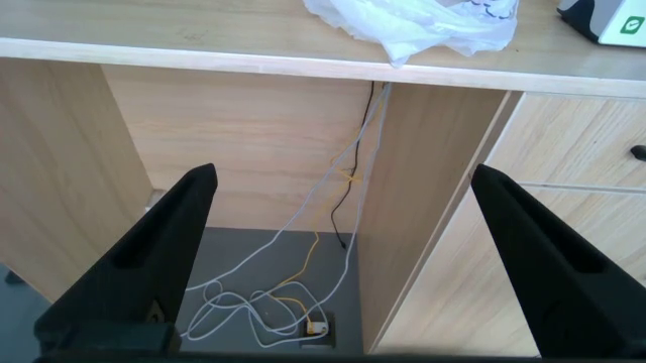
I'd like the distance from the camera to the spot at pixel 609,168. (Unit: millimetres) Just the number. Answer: 433
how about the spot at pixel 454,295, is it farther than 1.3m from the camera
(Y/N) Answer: N
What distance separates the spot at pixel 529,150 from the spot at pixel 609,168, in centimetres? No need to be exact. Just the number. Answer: 12
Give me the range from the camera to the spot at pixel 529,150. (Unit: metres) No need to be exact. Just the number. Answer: 0.41
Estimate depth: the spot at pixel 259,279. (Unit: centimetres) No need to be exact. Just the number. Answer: 122
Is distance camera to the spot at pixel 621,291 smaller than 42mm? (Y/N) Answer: N
